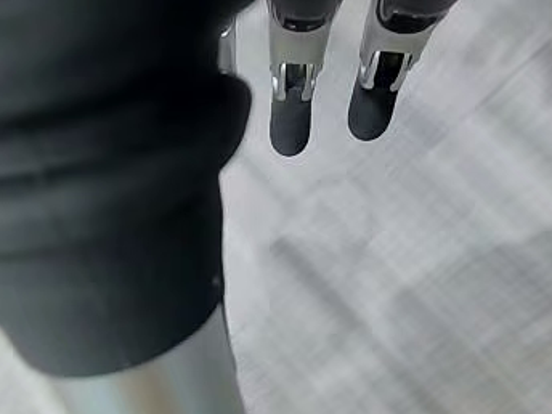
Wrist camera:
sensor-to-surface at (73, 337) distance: 5.8 centimeters
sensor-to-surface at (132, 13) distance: 4.5 centimeters
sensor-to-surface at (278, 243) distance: 59.9 centimeters
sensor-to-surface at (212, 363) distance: 6.8 centimeters
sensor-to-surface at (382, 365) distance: 55.6 centimeters
